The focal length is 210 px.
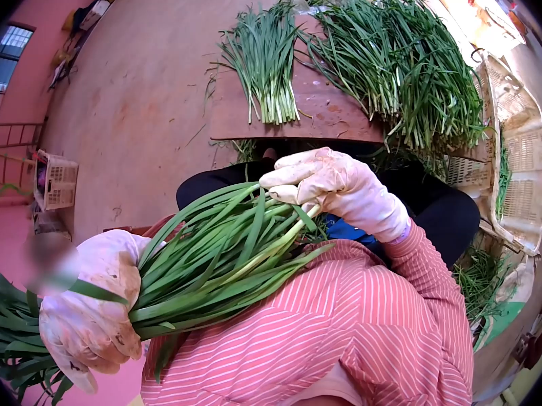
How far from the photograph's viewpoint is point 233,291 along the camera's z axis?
158mm

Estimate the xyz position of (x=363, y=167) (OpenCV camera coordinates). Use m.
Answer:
(0.098, -0.038, 0.205)

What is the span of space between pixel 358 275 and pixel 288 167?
6.06 inches

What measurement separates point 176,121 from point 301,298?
1060 millimetres

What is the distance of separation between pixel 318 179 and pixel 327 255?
0.190 metres

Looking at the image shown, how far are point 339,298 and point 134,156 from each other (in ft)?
4.208

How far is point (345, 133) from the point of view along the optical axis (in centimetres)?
42.6

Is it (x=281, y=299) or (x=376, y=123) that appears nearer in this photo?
(x=281, y=299)

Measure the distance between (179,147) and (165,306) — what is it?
0.974 meters

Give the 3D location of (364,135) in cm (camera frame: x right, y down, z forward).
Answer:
(21.1, -15.3, 42.0)

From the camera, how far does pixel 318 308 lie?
18.5 cm

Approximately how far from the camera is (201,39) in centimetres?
91.4

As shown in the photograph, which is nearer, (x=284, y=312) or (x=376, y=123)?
(x=284, y=312)

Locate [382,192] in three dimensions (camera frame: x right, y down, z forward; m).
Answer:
(0.123, -0.012, 0.206)

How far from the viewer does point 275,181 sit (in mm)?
236

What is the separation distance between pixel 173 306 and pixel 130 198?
123.0cm

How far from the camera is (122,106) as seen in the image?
3.575ft

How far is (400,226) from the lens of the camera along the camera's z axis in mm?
211

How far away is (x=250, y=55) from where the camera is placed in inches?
17.25

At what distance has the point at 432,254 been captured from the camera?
0.714 ft
